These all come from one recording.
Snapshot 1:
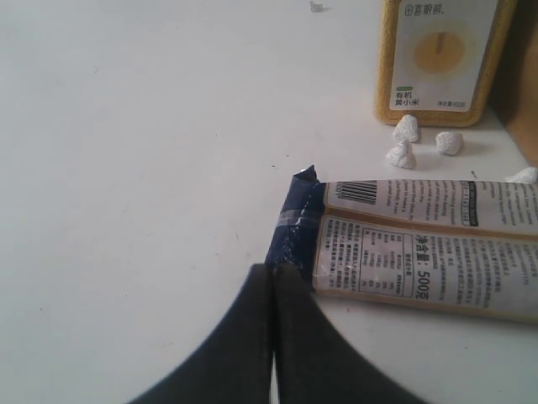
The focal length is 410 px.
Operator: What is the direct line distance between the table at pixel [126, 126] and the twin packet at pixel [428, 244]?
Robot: 274mm
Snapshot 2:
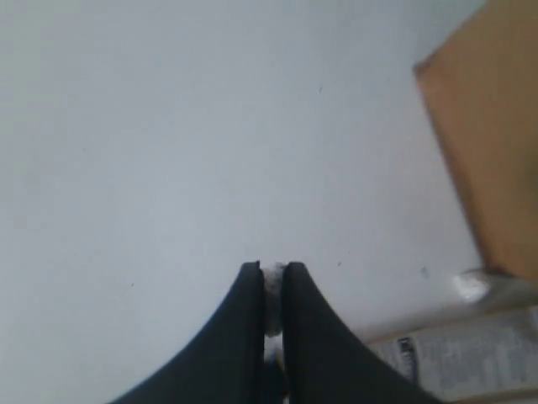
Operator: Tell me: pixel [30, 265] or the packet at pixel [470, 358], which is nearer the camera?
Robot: the packet at pixel [470, 358]
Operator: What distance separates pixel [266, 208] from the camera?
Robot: 290mm
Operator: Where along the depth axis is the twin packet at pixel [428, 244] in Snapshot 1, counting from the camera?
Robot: 216mm
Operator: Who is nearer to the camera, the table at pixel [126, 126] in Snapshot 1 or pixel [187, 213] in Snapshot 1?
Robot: pixel [187, 213] in Snapshot 1
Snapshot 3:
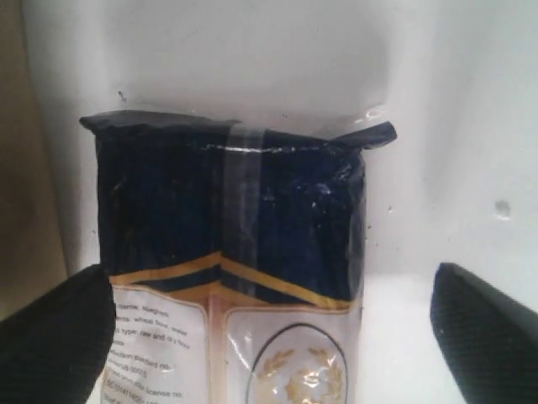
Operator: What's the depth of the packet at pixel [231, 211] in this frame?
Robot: 111mm
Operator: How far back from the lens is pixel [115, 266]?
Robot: 120mm
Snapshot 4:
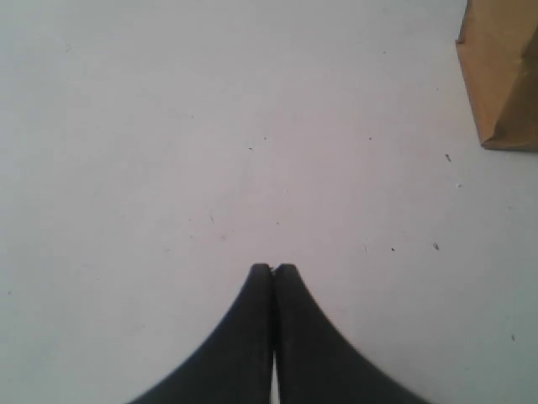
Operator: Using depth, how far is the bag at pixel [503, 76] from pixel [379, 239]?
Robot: 133mm
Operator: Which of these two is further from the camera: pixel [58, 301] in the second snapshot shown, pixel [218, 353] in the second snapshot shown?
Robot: pixel [58, 301] in the second snapshot shown
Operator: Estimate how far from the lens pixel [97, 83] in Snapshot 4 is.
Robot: 370mm
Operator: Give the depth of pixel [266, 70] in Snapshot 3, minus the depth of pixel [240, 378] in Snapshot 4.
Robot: 72mm
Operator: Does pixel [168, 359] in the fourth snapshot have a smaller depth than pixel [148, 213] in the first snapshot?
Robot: yes
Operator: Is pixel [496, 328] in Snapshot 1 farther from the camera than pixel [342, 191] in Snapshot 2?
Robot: no
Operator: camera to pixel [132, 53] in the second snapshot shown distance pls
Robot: 307mm
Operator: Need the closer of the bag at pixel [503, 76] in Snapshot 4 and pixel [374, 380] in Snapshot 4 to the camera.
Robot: pixel [374, 380] in Snapshot 4
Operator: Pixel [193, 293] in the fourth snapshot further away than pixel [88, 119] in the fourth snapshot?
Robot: no
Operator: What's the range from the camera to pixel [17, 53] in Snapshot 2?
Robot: 319mm
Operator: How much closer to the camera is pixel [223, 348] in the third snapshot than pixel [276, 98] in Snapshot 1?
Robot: 261mm
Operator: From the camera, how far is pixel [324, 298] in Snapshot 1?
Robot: 231mm
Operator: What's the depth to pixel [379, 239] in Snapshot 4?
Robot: 235mm
